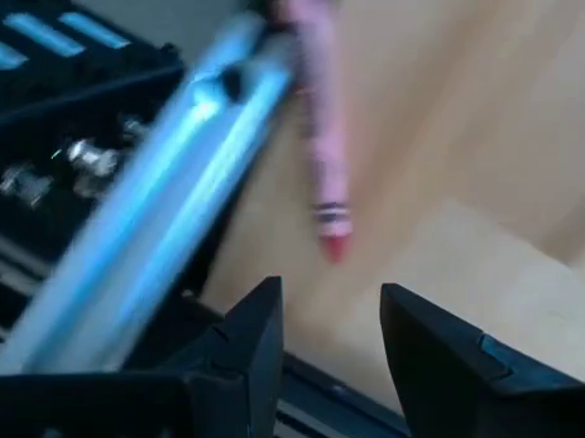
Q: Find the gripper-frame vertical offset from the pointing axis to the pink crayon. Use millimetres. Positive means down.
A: -49
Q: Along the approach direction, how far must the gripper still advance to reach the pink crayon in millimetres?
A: 17
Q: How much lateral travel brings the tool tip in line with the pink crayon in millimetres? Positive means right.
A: -4
